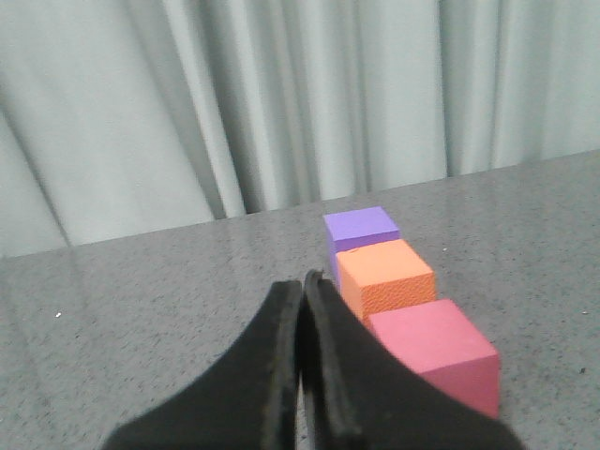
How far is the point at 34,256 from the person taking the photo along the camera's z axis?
0.62 meters

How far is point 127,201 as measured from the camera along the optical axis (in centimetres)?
62.7

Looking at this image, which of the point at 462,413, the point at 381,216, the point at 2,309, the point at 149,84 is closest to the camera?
the point at 462,413

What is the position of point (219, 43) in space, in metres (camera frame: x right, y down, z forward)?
(-0.107, -0.212, 0.611)

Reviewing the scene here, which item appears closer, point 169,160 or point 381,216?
point 381,216

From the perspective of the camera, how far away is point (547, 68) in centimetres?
67.0

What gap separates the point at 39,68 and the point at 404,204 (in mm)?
489

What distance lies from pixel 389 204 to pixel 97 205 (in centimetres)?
39.6

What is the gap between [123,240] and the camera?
62.9cm

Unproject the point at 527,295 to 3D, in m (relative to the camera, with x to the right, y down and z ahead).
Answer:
(0.196, 0.079, 0.402)

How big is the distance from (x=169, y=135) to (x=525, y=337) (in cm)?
47.0

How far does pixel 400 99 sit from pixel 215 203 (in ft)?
0.99

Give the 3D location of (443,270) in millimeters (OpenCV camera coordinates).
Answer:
(141, 65, 456)

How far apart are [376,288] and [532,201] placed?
332 millimetres

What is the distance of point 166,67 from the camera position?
0.60 m

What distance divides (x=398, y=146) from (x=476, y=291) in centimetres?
30.1

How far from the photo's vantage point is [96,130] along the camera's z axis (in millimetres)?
594

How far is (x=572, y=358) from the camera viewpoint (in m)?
0.33

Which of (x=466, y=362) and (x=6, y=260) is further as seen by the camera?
(x=6, y=260)

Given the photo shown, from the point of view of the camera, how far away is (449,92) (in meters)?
0.67

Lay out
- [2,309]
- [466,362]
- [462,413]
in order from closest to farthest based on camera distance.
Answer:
1. [462,413]
2. [466,362]
3. [2,309]

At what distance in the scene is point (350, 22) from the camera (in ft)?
2.07

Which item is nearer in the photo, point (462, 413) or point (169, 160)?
point (462, 413)
